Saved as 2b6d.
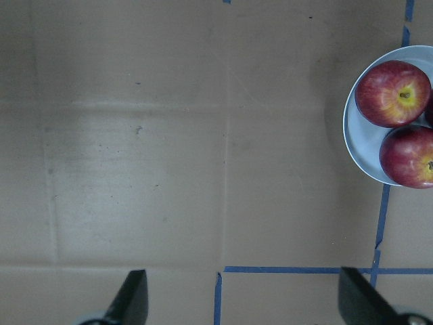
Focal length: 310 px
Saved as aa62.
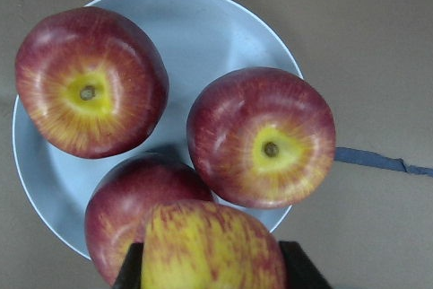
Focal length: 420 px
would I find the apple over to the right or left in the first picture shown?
right

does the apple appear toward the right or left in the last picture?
left

